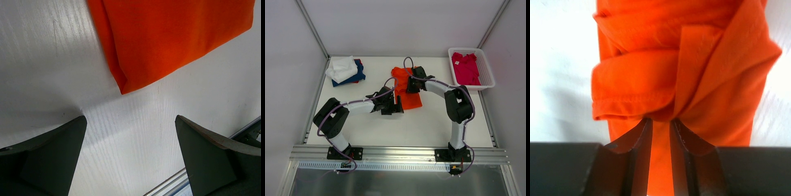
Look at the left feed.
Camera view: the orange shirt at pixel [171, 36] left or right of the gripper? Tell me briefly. Hmm, right.
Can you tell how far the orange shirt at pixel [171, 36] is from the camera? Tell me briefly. Depth: 5.4 in.
